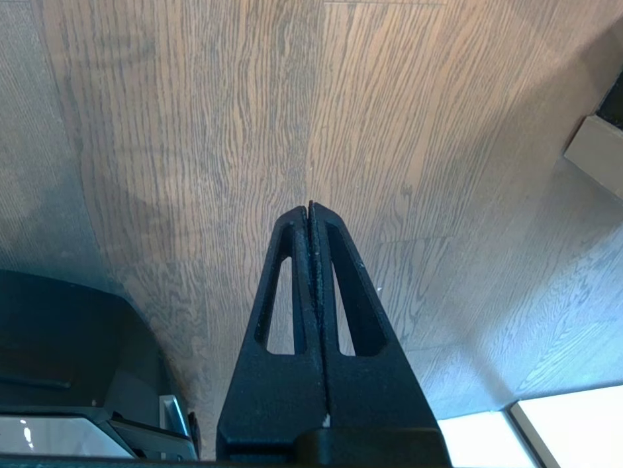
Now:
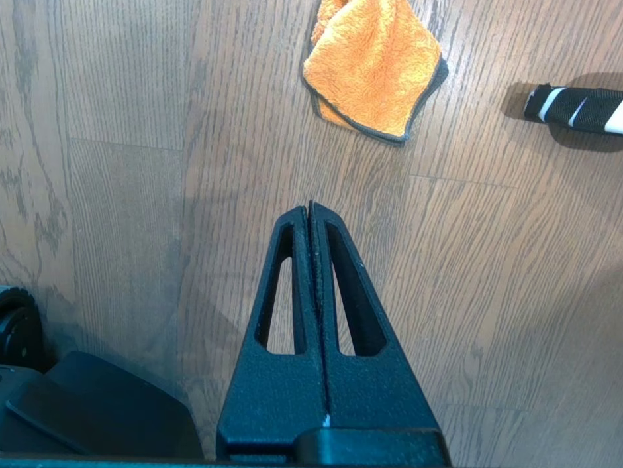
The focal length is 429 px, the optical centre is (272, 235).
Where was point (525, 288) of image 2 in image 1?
[452, 119]
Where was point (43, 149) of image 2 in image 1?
out of view
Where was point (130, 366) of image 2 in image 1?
[51, 270]
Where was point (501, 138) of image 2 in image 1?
out of view
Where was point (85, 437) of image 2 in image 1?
[11, 364]
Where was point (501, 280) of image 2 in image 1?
[428, 114]
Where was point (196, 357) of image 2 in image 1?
[121, 247]
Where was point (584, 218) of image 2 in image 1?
[513, 33]
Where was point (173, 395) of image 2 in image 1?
[107, 288]
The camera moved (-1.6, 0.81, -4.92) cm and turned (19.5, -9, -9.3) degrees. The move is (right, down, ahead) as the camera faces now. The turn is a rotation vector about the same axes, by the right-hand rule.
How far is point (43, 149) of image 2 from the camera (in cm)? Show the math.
Same point in image 1: out of view, so can't triangulate
Estimated depth ≈ 46.9 cm
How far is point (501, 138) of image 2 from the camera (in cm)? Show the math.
Same point in image 1: out of view, so can't triangulate
Estimated depth ≈ 45.0 cm
